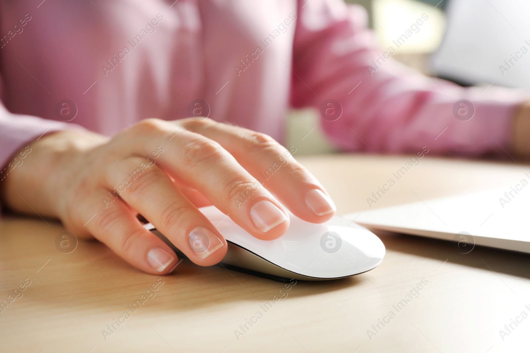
- Which one is more distant from the lens: the white computer mouse at (299, 248) or the surface at (133, 173)?
- The surface at (133, 173) is further.
- Next, the distance between the white computer mouse at (299, 248) and the surface at (133, 173).
- About 9.4 centimetres, straight-line.
- what depth is the surface at (213, 132) at
- The camera is 31.9 centimetres from the surface at (213, 132).
- Find the depth of the surface at (37, 175).
- Depth: 34.2 centimetres.
- What distance is there between the surface at (170, 158) and the surface at (213, 132)?
- 4.3 centimetres or so.
- How far into the scene is the surface at (170, 158), counting from the camera?
- I'd estimate 28.3 centimetres.
